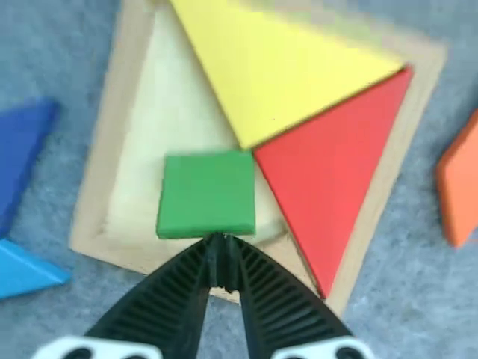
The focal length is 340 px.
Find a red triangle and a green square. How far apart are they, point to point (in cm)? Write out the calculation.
Red triangle: pixel (328, 186), depth: about 13.7 cm
Green square: pixel (208, 194), depth: about 12.7 cm
Difference in the image plane: about 4.8 cm
Depth difference = 13.7 - 12.7 = 1.0 cm
Straight-line distance = sqrt(difference in the image plane^2 + depth difference^2) = sqrt(4.8^2 + 1.0^2) = 4.9 cm
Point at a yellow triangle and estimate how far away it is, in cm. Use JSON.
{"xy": [277, 74], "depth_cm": 13.1}
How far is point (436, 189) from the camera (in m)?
0.146
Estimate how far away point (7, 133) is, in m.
0.135
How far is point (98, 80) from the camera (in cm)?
14.0
